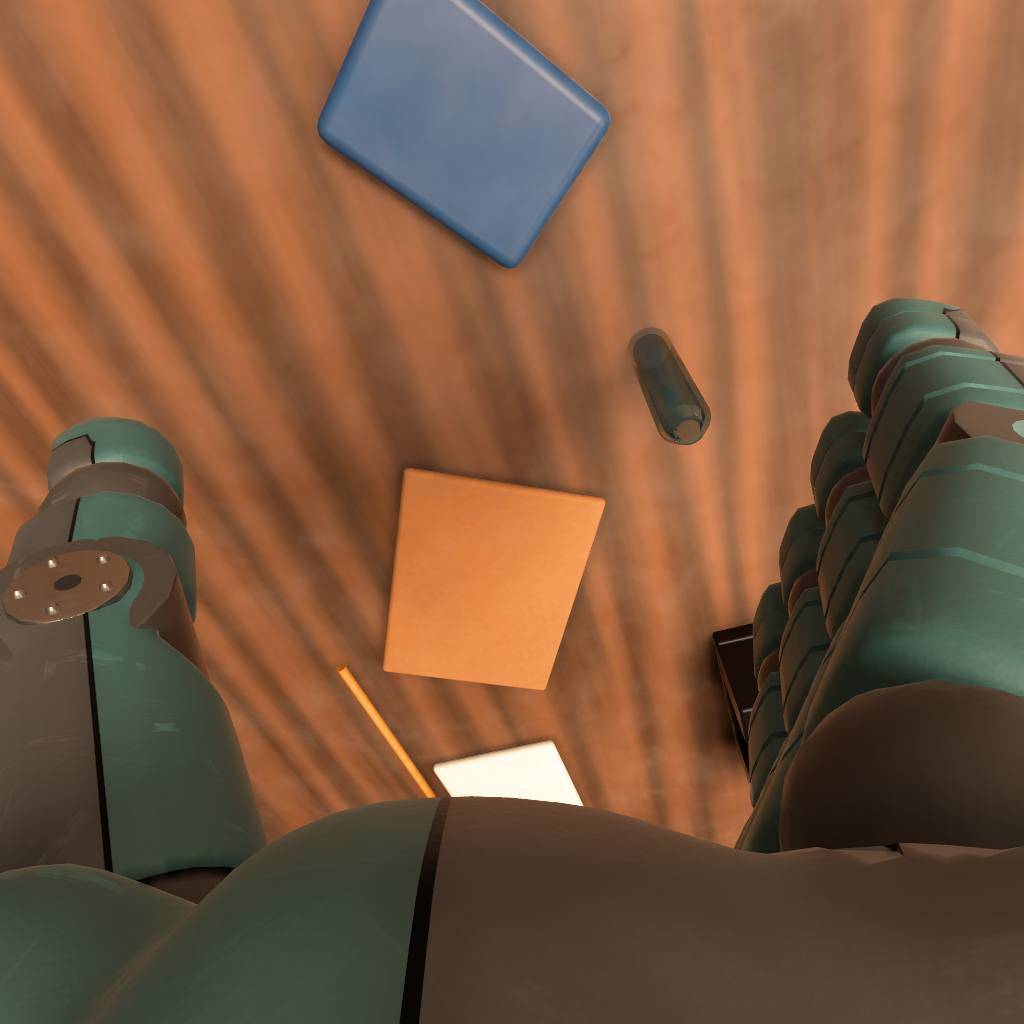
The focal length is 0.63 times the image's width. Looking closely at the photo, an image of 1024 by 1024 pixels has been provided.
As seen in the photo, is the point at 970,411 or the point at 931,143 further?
the point at 931,143

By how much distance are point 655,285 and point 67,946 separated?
381mm

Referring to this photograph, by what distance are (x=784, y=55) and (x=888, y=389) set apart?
0.280 metres

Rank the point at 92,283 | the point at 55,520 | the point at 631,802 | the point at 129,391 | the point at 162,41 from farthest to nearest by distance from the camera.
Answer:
the point at 631,802 > the point at 129,391 > the point at 92,283 > the point at 162,41 > the point at 55,520

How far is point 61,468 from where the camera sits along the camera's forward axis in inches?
5.79

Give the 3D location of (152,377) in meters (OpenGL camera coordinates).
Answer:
(-0.221, 0.083, -0.402)

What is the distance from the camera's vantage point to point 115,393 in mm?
408

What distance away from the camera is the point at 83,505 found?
129 mm

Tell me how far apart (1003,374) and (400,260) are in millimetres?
317

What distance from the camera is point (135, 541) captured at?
0.120 meters

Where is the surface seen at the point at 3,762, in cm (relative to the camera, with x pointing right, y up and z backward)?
(-6.5, -3.2, -8.3)

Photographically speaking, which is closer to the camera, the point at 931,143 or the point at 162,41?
the point at 162,41

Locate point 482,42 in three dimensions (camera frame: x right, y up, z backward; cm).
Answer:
(-1.3, 21.2, -29.5)

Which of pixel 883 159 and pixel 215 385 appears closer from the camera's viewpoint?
pixel 883 159

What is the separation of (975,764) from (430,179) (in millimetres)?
344

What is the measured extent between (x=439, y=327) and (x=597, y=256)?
99 millimetres

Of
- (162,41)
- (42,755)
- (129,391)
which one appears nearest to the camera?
(42,755)

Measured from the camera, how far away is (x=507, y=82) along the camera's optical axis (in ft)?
0.995

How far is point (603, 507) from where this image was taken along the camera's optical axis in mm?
451

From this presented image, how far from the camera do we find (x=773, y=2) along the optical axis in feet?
0.983

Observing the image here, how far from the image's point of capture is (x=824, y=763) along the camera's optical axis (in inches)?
2.04

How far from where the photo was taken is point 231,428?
1.387 feet

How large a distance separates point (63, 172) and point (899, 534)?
1.385 feet
